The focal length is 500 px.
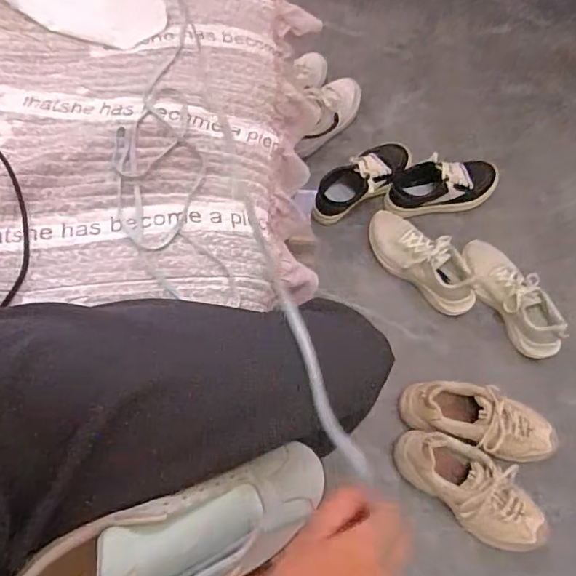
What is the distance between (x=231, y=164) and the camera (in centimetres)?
57.0

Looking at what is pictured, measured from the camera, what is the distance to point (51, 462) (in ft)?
1.13

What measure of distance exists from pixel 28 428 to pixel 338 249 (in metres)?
0.77

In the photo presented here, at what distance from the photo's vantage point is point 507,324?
3.070 ft

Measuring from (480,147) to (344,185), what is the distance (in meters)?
0.40

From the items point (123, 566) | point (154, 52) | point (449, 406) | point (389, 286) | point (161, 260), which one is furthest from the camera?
point (389, 286)

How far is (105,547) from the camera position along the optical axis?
341 millimetres

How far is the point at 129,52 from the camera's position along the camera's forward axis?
0.59 metres

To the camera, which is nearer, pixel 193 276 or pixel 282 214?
pixel 193 276

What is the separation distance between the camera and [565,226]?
1038 millimetres

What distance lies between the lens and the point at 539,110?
1209 mm

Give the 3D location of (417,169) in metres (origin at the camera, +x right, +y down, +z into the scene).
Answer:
(0.269, -0.245, 1.030)

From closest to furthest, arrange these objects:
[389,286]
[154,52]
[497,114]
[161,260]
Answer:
1. [161,260]
2. [154,52]
3. [389,286]
4. [497,114]

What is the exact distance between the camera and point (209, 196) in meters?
0.55

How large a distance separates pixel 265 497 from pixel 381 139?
3.030 ft

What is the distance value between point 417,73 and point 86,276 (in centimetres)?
105.8

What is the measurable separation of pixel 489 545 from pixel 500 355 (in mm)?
334

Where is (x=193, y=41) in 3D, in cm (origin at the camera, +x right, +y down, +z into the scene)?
(-11.5, -30.0, 60.5)

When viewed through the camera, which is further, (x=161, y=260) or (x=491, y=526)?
(x=491, y=526)

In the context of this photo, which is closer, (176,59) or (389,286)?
(176,59)

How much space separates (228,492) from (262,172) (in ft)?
1.18

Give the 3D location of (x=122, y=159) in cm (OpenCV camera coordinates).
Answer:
(-18.0, -14.0, 54.0)

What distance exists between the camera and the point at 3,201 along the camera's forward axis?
514 millimetres
